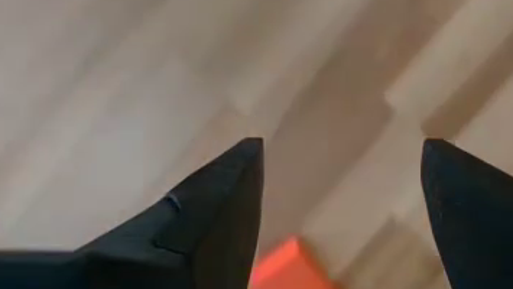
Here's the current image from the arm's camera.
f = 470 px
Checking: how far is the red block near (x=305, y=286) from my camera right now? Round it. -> about 22 cm
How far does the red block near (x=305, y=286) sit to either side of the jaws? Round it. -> left: 1 cm
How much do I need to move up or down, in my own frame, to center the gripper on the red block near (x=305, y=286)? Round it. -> down: 11 cm
